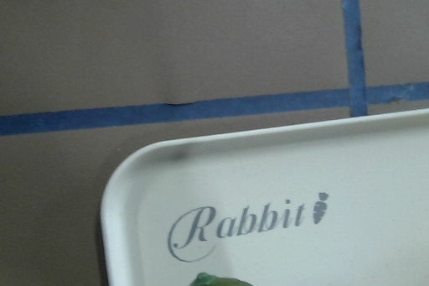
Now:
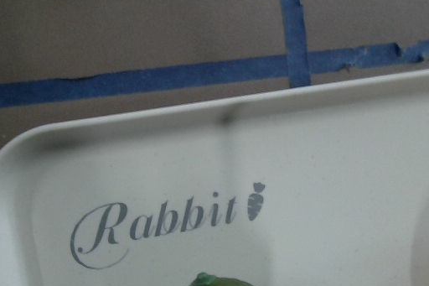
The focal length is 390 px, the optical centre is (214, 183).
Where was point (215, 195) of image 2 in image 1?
[287, 201]
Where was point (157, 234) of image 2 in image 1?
[238, 233]
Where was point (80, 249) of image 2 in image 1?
[175, 244]
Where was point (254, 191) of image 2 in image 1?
[319, 199]
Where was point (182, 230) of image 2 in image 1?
[259, 230]
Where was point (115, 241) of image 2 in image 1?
[204, 239]
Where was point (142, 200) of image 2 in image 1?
[229, 205]
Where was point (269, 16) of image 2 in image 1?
[335, 57]
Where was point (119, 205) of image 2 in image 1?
[209, 208]
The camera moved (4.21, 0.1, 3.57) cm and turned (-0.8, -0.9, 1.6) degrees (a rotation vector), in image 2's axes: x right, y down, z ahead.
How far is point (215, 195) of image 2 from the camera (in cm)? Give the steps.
In image 1: (287, 201)
Lens distortion: small
Corrected for the turn = (287, 201) rotated by (0.8, 0.9, -1.6) degrees = (294, 193)
Disparity in x = 294 − 215 = 79 px
Pixels from centre = 294 − 214 = 80 px
Depth = (focal length × move right − pixels from centre × move ahead) ÷ disparity = (390 × 4.21 − 80 × 3.57) ÷ 79 = (1641.9 − 285.6) ÷ 79 = 1356.3 ÷ 79 = 17.2 cm
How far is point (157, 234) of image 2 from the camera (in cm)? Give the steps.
In image 1: (238, 233)
Lens distortion: small
Corrected for the turn = (238, 233) rotated by (0.8, 0.9, -1.6) degrees = (245, 227)
Disparity in x = 245 − 157 = 88 px
Pixels from centre = 245 − 214 = 31 px
Depth = (focal length × move right − pixels from centre × move ahead) ÷ disparity = (390 × 4.21 − 31 × 3.57) ÷ 88 = (1641.9 − 110.67) ÷ 88 = 1531.23 ÷ 88 = 17.4 cm
